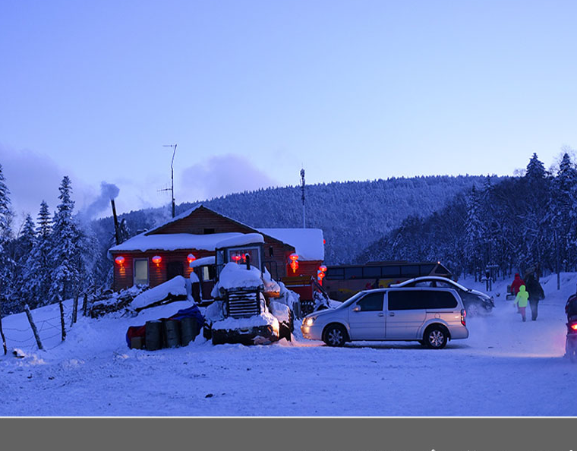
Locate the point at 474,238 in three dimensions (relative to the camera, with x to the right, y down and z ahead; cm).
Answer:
(2423, 164, 7857)

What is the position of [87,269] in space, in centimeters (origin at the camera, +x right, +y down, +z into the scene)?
(-1885, 417, 5572)

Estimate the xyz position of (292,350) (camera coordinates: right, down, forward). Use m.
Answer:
(0.10, 3.12, 14.95)

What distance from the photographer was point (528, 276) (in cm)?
2423

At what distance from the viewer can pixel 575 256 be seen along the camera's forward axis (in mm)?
67357

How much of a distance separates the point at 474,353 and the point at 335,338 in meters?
3.70

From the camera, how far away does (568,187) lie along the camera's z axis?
6783 centimetres

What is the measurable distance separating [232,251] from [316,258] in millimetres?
20105

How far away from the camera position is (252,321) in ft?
54.7

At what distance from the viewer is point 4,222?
41.6 m

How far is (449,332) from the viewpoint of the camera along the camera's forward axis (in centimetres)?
1605

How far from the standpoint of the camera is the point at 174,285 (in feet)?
90.2

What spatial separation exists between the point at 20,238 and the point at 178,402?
5488cm

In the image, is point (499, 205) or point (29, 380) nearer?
point (29, 380)

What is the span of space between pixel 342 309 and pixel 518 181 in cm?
5790

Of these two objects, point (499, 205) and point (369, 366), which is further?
point (499, 205)

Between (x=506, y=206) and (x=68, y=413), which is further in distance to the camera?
(x=506, y=206)

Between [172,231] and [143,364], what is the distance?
2747 centimetres

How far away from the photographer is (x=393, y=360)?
1346 cm

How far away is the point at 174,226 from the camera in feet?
132

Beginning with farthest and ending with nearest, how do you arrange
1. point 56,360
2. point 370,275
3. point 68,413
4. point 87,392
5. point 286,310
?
point 370,275
point 286,310
point 56,360
point 87,392
point 68,413

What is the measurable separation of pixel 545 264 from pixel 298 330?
6411cm

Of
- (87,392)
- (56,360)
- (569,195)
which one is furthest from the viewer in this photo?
(569,195)
